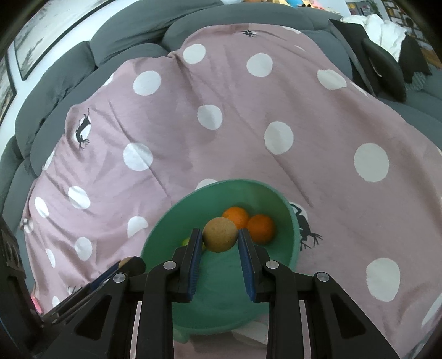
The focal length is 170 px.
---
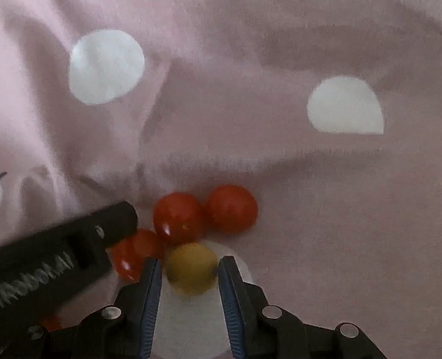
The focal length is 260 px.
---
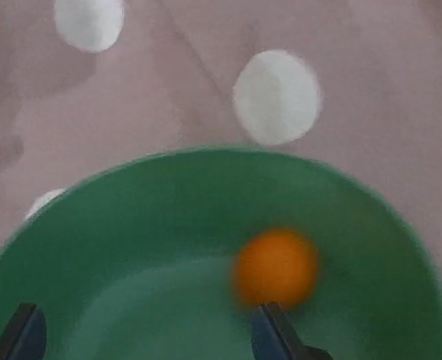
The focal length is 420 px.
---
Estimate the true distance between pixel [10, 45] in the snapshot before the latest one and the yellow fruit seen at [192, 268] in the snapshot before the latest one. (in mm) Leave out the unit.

260

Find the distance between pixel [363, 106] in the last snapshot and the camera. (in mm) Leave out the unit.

278

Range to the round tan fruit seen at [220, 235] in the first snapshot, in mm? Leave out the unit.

118

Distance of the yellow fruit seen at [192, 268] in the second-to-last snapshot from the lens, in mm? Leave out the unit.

115

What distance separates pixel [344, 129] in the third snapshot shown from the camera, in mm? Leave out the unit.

281

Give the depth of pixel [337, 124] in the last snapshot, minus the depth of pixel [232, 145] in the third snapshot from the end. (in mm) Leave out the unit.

-104

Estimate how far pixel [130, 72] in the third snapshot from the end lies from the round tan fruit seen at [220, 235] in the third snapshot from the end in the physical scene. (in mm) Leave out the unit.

433

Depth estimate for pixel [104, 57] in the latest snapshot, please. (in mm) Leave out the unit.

339

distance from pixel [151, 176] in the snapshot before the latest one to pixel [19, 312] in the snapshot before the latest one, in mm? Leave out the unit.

110

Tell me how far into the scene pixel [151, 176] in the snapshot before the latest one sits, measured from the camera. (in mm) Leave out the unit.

154

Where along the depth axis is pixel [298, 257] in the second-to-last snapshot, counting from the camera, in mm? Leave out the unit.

134

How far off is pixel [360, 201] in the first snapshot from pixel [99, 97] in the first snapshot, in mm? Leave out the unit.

598

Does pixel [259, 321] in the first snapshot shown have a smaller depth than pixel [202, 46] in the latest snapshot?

Yes.

